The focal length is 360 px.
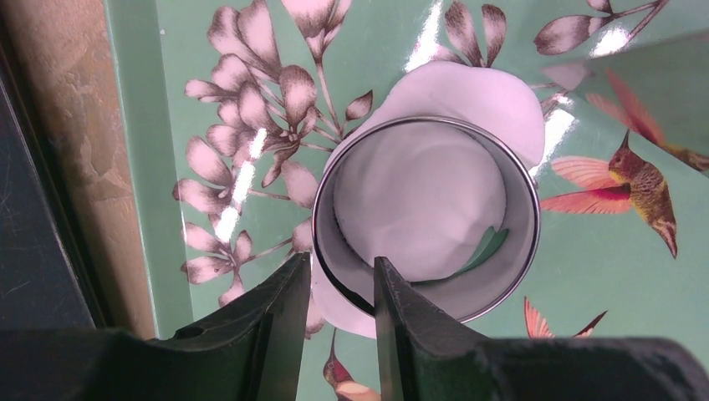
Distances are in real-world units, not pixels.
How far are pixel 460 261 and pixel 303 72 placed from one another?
0.357 ft

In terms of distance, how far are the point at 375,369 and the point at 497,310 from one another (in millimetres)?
72

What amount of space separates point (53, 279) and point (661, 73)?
0.30 meters

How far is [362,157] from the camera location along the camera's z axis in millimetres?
154

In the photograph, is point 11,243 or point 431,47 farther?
point 11,243

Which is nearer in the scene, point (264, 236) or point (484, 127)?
point (484, 127)

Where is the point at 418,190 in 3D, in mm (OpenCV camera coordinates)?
(25, -6, 157)

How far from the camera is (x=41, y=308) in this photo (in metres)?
0.20

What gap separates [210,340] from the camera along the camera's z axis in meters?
0.07

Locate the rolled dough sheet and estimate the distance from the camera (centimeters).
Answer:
[494,100], 14.4 centimeters

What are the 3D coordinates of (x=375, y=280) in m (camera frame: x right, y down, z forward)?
(0.005, 0.026, 0.121)

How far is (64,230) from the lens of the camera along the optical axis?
172 millimetres

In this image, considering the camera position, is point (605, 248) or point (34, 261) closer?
point (605, 248)

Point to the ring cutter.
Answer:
[456,294]

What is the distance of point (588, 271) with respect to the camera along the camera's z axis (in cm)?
16.7

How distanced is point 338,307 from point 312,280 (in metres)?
0.02

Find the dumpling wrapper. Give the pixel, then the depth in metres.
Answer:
(419, 201), 0.158 metres

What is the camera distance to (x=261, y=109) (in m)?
0.16

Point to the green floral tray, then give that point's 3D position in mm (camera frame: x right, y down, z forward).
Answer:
(585, 276), at (106, 35, 168)

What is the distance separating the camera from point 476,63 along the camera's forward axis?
0.474 feet

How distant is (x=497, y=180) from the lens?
152 millimetres
